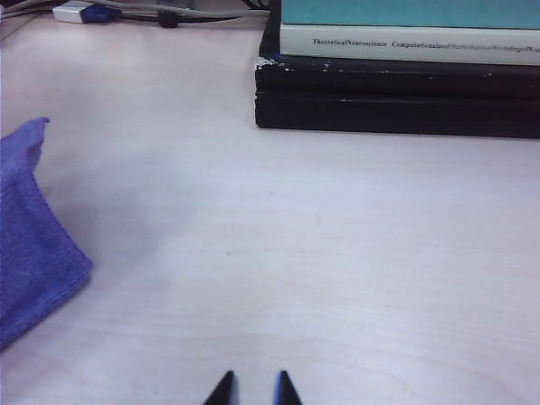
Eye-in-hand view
Input: distance gripper fingertips→the purple cloth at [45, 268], in inches?
Output: 6.3 in
